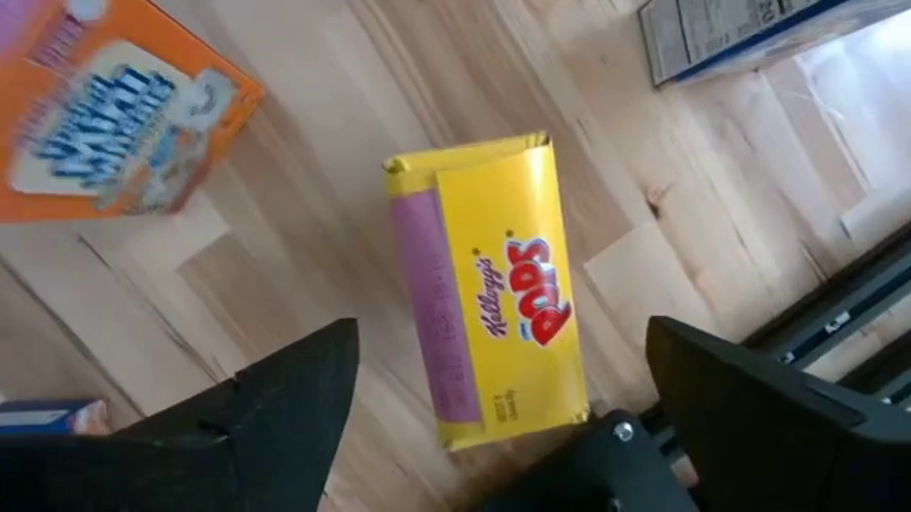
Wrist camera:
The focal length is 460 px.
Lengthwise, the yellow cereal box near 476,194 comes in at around 68 millimeters.
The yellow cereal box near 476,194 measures 37 millimeters across.
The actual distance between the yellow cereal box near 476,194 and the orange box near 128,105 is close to 113 millimeters.
